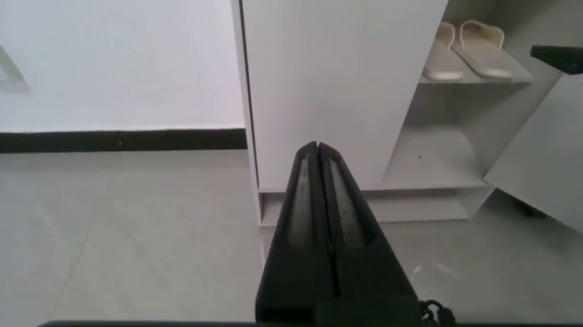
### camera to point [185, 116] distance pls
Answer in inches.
33.4in

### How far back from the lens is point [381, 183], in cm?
66.5cm

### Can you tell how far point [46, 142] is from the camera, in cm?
86.9cm

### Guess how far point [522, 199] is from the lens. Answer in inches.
24.7in

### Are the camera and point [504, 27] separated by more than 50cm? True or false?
true

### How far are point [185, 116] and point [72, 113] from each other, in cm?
30.1cm

